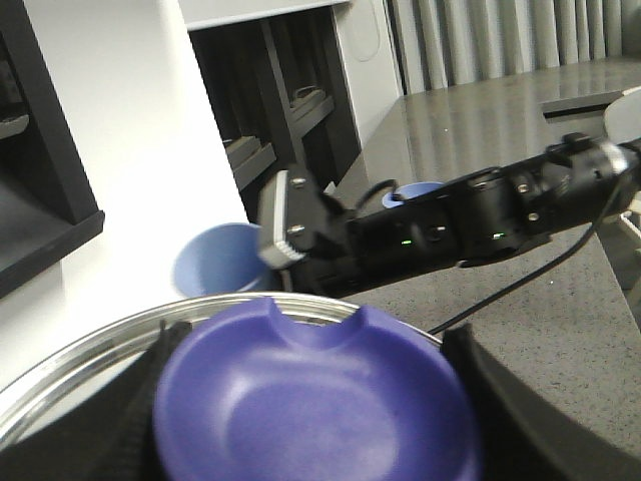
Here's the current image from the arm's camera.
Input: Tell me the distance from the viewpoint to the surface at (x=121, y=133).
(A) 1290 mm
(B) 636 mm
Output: (B) 636 mm
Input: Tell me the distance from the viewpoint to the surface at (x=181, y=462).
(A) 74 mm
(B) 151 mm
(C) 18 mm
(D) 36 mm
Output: (A) 74 mm
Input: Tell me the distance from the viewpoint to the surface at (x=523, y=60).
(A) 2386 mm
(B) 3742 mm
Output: (A) 2386 mm
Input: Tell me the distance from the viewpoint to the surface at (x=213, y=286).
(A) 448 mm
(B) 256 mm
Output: (A) 448 mm
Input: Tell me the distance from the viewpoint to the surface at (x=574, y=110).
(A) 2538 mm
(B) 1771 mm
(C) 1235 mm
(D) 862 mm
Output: (B) 1771 mm
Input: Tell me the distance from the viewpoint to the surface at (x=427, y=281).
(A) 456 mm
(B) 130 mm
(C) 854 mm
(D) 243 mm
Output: (C) 854 mm
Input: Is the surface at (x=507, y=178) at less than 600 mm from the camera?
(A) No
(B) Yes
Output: (B) Yes
